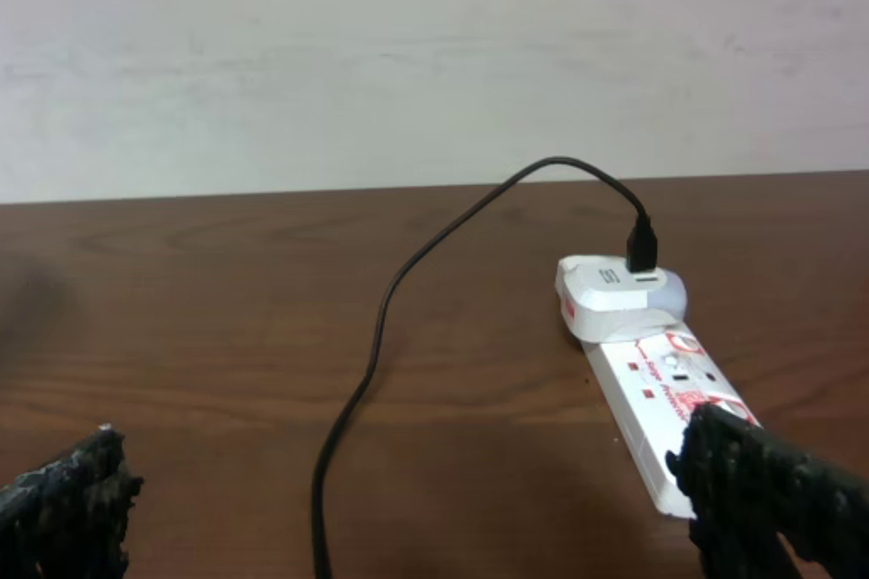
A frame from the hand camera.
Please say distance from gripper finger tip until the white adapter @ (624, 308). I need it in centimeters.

26.8 cm.

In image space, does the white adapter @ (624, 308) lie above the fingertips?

Yes.

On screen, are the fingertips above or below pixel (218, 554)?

Above.

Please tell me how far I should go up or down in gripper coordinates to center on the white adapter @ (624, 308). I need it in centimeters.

8.3 cm down.

